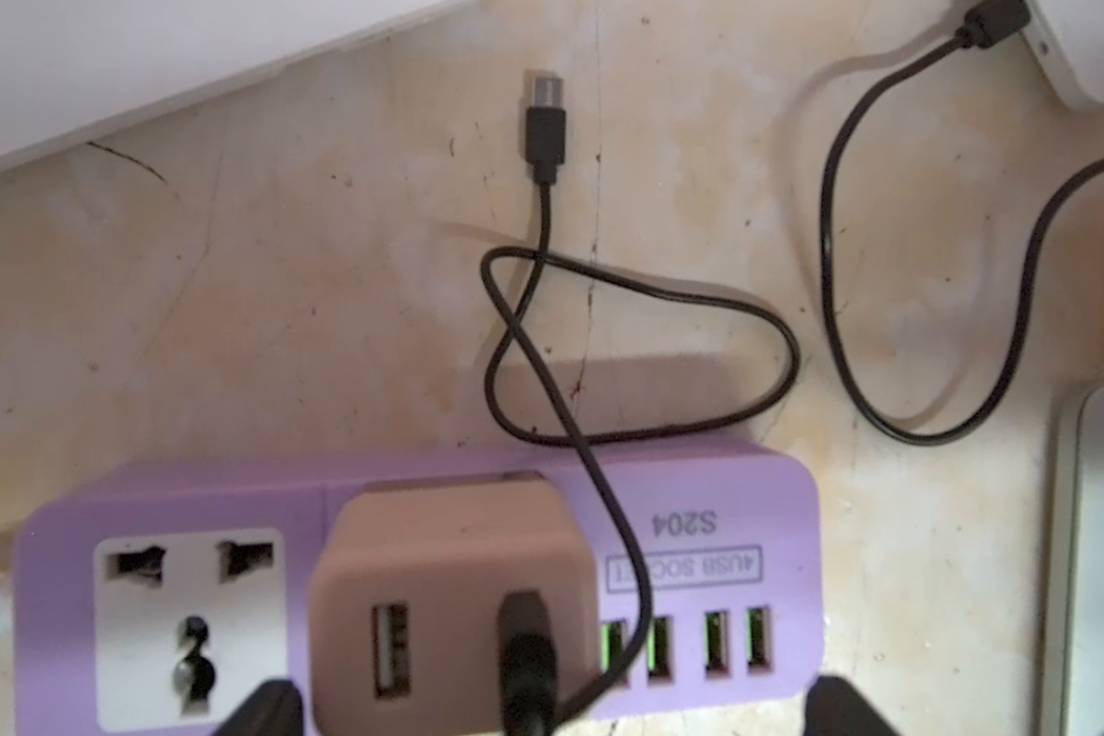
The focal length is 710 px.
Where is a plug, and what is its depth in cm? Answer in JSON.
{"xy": [449, 583], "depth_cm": 9.4}
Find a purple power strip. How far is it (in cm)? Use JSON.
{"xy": [717, 500], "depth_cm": 14.6}
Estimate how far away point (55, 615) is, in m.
0.128
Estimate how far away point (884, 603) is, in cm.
18.5
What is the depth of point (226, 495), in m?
0.132
